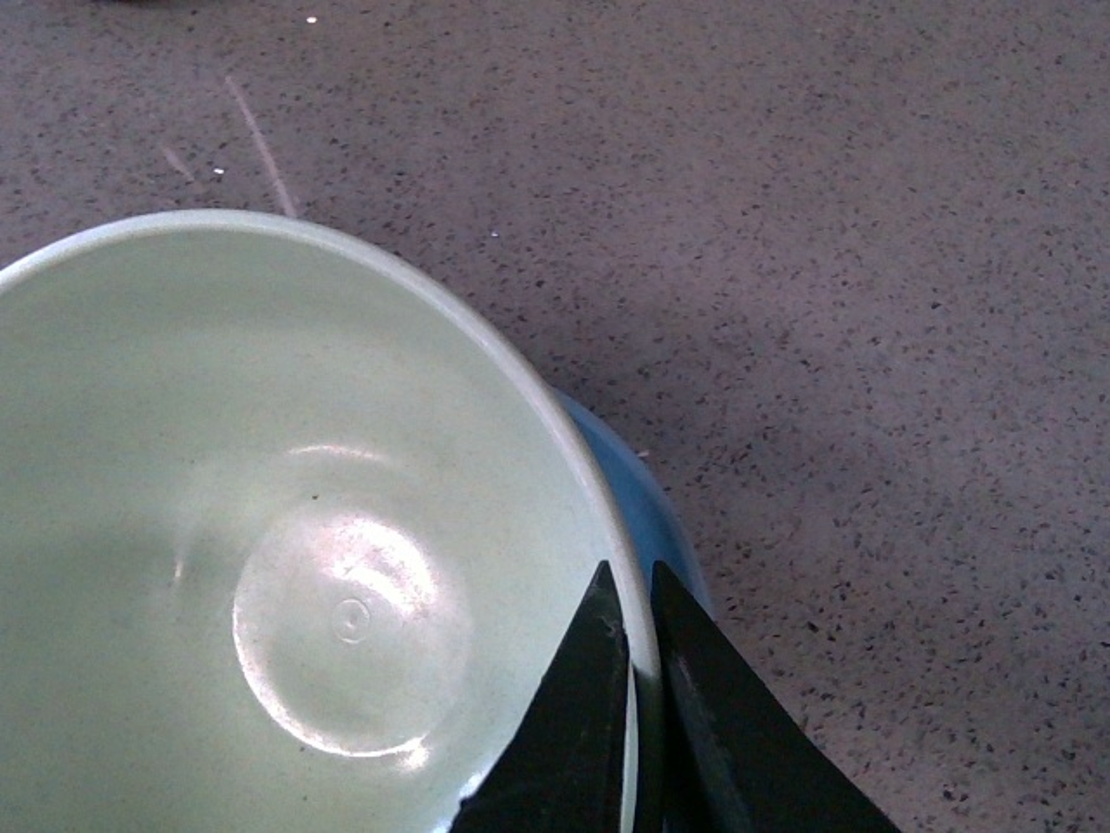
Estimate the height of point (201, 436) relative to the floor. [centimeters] Around 6.4 cm
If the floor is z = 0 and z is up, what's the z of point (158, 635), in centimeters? Around 4.7 cm
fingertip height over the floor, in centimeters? Around 9.0 cm
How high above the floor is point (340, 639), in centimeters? Around 4.7 cm
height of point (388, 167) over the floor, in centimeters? Around 0.0 cm
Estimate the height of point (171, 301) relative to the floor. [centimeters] Around 9.4 cm
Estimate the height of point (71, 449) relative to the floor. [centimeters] Around 7.1 cm
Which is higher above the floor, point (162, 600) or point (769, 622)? Point (162, 600)
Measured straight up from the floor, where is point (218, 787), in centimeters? Around 4.2 cm
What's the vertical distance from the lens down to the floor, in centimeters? Around 19.2 cm
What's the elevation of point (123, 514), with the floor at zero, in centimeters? Around 5.9 cm
